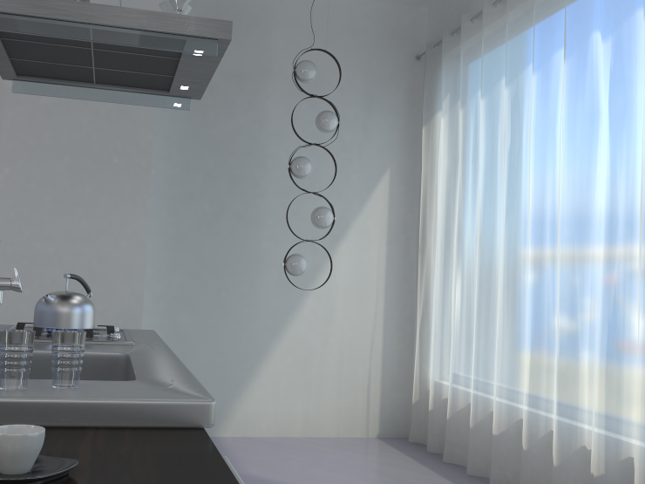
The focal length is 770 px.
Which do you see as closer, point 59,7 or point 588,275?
point 59,7

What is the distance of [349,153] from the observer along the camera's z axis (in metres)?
6.17

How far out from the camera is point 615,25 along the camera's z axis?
383cm

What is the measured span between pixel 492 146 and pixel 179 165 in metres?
2.32

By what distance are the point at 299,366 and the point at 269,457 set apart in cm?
94

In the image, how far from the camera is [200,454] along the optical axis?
1318mm

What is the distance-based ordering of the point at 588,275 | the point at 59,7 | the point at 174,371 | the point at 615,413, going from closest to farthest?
the point at 174,371 < the point at 59,7 < the point at 615,413 < the point at 588,275

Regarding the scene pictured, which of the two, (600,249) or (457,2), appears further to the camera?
(457,2)

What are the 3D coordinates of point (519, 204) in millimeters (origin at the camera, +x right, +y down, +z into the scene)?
(1183, -226, 4684)

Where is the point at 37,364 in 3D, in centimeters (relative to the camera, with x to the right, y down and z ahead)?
(-90, 39, 242)

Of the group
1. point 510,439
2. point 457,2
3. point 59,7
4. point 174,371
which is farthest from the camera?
point 457,2

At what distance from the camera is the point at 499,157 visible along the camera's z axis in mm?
4958

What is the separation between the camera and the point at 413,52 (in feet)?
20.9

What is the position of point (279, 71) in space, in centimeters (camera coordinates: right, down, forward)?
(-34, -134, 605)

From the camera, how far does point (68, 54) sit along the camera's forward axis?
3.09 meters

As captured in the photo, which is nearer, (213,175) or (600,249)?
(600,249)

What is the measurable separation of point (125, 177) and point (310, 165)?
127 cm

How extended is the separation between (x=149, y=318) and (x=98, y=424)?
168 inches

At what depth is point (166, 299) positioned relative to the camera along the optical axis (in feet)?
18.8

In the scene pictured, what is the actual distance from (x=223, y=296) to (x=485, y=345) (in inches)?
79.4

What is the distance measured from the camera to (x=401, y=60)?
6.33 meters

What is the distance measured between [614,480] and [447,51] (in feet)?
10.8

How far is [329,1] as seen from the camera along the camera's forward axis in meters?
6.19
